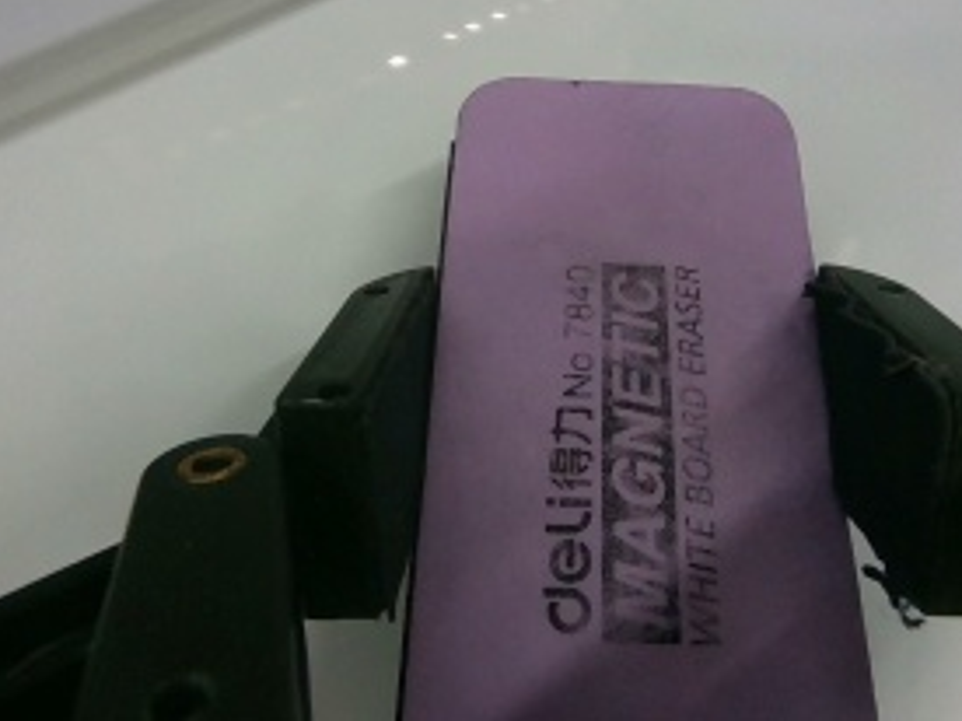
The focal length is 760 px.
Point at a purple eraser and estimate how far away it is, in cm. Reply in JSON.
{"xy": [638, 575], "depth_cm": 7.6}
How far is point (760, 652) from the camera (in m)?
0.07
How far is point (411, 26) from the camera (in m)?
0.15
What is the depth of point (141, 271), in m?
0.13
